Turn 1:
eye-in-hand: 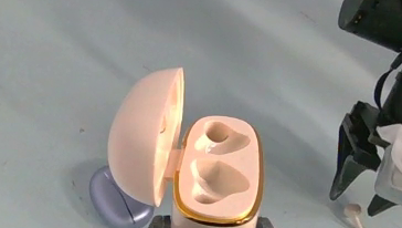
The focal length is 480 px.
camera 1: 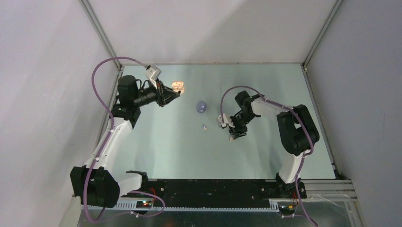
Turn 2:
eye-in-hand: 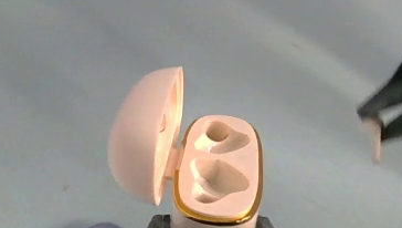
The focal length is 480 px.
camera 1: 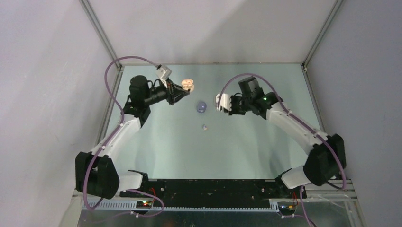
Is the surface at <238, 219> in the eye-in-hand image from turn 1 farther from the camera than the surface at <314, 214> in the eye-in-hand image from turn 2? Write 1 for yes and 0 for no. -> 0
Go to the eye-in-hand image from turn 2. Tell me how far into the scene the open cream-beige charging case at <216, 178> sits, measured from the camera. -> roughly 5 inches
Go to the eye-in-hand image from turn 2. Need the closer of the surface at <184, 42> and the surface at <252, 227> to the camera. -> the surface at <252, 227>
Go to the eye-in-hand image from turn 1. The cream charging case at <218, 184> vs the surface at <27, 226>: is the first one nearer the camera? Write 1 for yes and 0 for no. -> 1
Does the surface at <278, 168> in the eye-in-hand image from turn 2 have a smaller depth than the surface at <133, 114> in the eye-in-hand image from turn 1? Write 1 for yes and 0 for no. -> 0
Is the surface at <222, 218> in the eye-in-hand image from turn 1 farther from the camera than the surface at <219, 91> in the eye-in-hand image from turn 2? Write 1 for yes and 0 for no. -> 0
